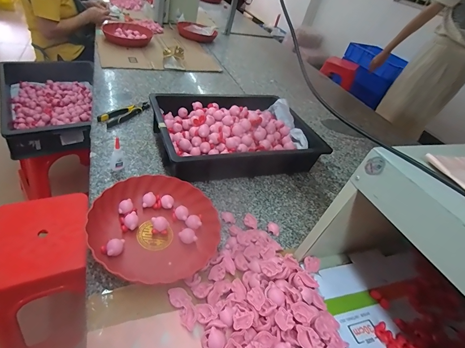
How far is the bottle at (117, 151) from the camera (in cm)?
65.2
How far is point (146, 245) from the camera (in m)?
0.502
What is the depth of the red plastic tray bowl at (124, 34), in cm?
143.6
